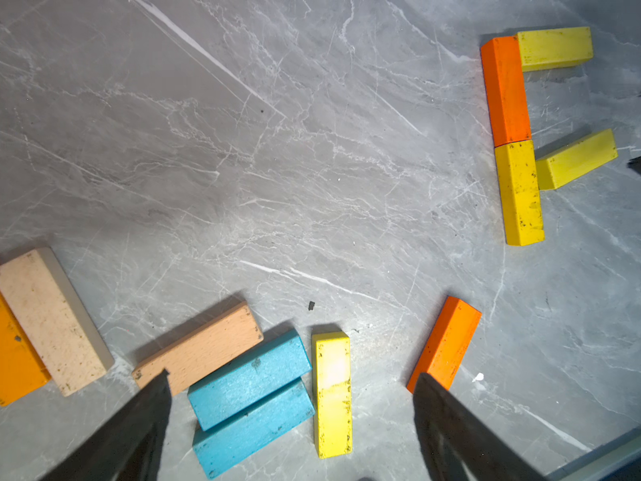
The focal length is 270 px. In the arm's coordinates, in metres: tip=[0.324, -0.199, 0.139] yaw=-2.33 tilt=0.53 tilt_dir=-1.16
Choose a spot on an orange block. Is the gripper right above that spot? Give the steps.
Orange block: pixel (456, 324)
Going straight down, the gripper lands at: (260, 306)
Gap right in the picture ≈ 0.172 m
Gap up in the picture ≈ -0.021 m
Picture right, in the arm's axes = (cos(yaw), sin(yaw)) = (cos(-2.33), sin(-2.33)) = (-0.688, -0.725)
Picture up, in the arm's axes = (-sin(yaw), cos(yaw)) = (0.725, -0.688)
Move = gap right · picture right + gap up · picture up = 0.172 · (-0.688, -0.725) + (-0.021) · (0.725, -0.688) = (-0.134, -0.110) m
New position = tip + move = (0.324, -0.199) + (-0.134, -0.110) = (0.190, -0.309) m
Distance to move = √((-0.134)² + (-0.110)²) = 0.173 m
Lined up (within 0.02 m)? 0.173 ≥ 0.02, so no
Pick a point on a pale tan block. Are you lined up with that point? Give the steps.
Pale tan block: pixel (31, 281)
Going straight down, the gripper lands at: (260, 306)
Gap right in the picture ≈ -0.147 m
Gap up in the picture ≈ 0.026 m
Picture right, in the arm's axes = (cos(yaw), sin(yaw)) = (cos(-2.33), sin(-2.33)) = (-0.688, -0.725)
Picture up, in the arm's axes = (-sin(yaw), cos(yaw)) = (0.725, -0.688)
Move = gap right · picture right + gap up · picture up = -0.147 · (-0.688, -0.725) + 0.026 · (0.725, -0.688) = (0.120, 0.089) m
New position = tip + move = (0.324, -0.199) + (0.120, 0.089) = (0.444, -0.110) m
Distance to move = √(0.120² + 0.089²) = 0.149 m
Lined up (within 0.02 m)? 0.149 ≥ 0.02, so no
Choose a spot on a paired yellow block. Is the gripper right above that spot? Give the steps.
Paired yellow block: pixel (576, 159)
Going straight down, the gripper lands at: (260, 306)
Gap right in the picture ≈ 0.305 m
Gap up in the picture ≈ 0.121 m
Picture right, in the arm's axes = (cos(yaw), sin(yaw)) = (cos(-2.33), sin(-2.33)) = (-0.688, -0.725)
Picture up, in the arm's axes = (-sin(yaw), cos(yaw)) = (0.725, -0.688)
Move = gap right · picture right + gap up · picture up = 0.305 · (-0.688, -0.725) + 0.121 · (0.725, -0.688) = (-0.122, -0.304) m
New position = tip + move = (0.324, -0.199) + (-0.122, -0.304) = (0.202, -0.503) m
Distance to move = √((-0.122)² + (-0.304)²) = 0.328 m
Lined up (within 0.02 m)? 0.328 ≥ 0.02, so no
